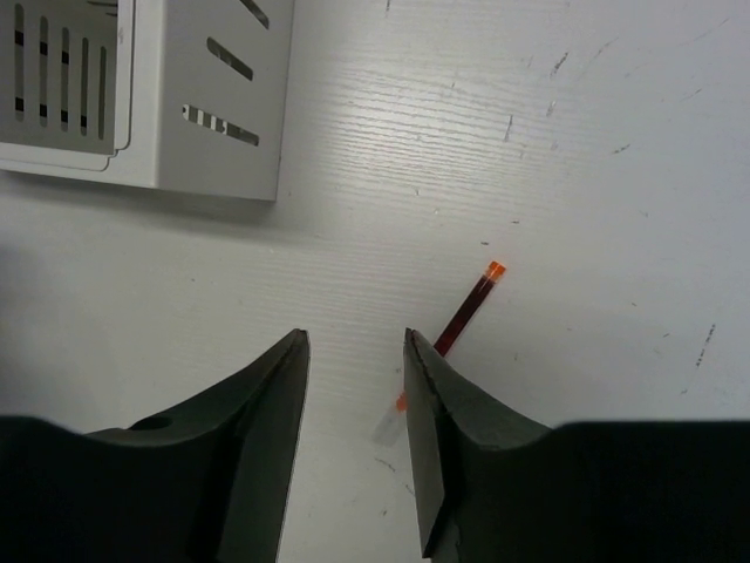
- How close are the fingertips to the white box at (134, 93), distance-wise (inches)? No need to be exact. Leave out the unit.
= 5
